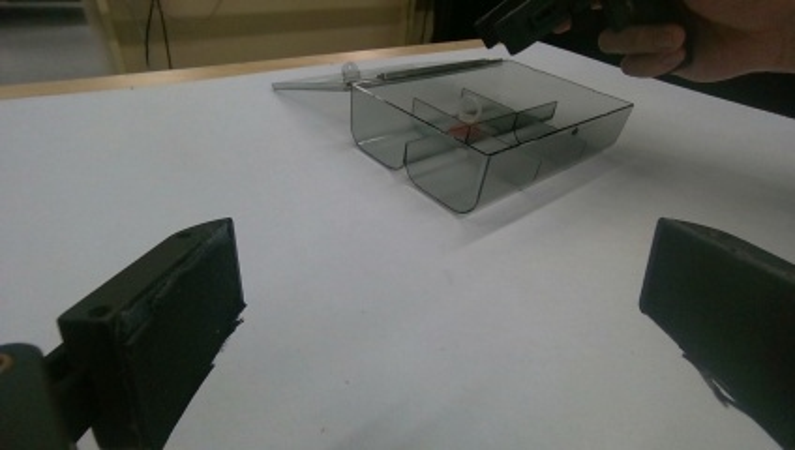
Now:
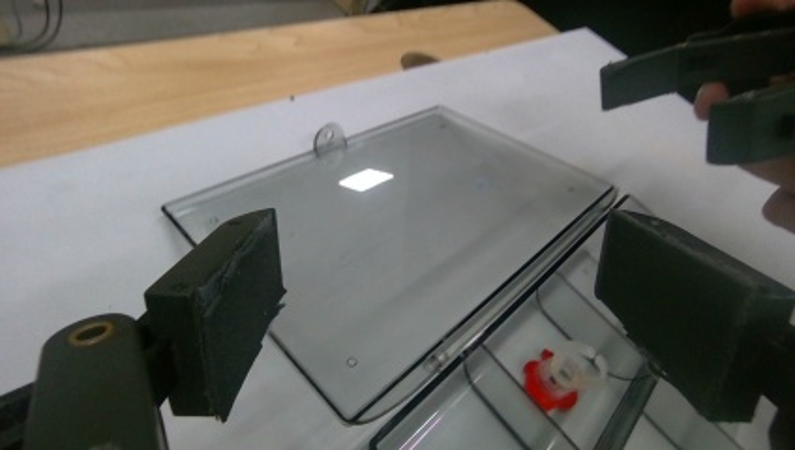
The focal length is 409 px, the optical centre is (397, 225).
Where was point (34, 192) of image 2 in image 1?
[220, 84]
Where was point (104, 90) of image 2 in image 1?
[239, 74]
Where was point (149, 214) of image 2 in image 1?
[266, 89]
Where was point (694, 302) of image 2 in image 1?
on the gripper
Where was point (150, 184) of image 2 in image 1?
[266, 83]
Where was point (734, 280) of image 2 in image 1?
on the gripper
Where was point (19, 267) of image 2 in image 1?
[218, 98]
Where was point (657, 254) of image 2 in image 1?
on the gripper
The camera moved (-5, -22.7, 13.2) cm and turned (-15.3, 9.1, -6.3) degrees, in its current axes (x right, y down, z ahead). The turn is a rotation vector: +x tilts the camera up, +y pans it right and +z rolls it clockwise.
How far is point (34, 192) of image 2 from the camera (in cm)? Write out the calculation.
Match in image 1: (220, 84)
Lens distortion: small
Without the rotation = (220, 84) rotated by (15.3, -9.1, 6.3) degrees = (127, -105)
Parallax in y = -105 - 192 = -297 px
Pixels from centre = -105 - 225 = -330 px
Depth = (focal length · move down - pixels from centre · move ahead) / parallax = (409 · (-22.7) - (-330) · 13.2) / (-297) = (-9284.3 - (-4356)) / (-297) = -4928.3 / (-297) = 16.6 cm
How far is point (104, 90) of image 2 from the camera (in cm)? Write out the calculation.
Match in image 1: (239, 74)
Lens distortion: small
Without the rotation = (239, 74) rotated by (15.3, -9.1, 6.3) degrees = (153, -115)
Parallax in y = -115 - 90 = -205 px
Pixels from centre = -115 - 225 = -340 px
Depth = (focal length · move down - pixels from centre · move ahead) / parallax = (409 · (-22.7) - (-340) · 13.2) / (-205) = (-9284.3 - (-4488)) / (-205) = -4796.3 / (-205) = 23.4 cm
